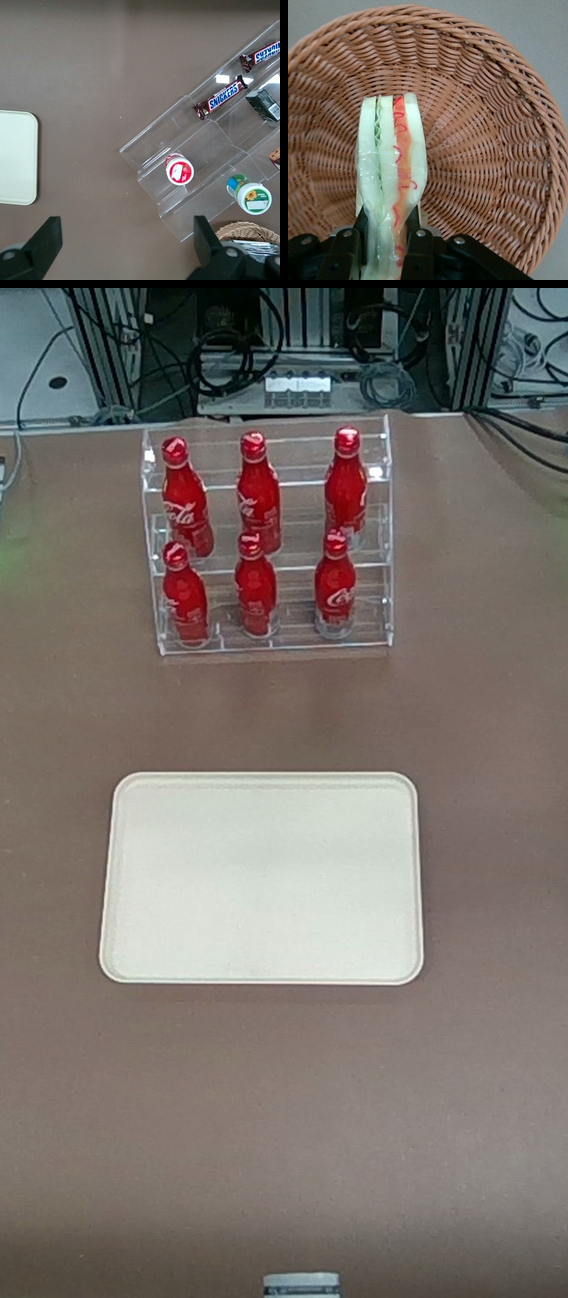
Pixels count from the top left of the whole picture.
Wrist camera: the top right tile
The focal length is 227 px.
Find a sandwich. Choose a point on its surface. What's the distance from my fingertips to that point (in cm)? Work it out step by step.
Where the fingertips would meet: pixel (391, 215), depth ≈ 16.3 cm
Sandwich: pixel (392, 175), depth ≈ 15.3 cm
Ahead = object depth - fingertip depth = 15.3 - 16.3 = -1.0 cm
Right of the fingertips ≈ 0.2 cm
Down from the fingertips ≈ -3.1 cm
Distance = √(ahead² + right² + down²) = √((-1.0)² + 0.2² + (-3.1)²) = 3.3 cm
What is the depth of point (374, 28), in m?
0.187
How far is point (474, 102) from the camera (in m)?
0.225
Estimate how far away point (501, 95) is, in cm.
20.2
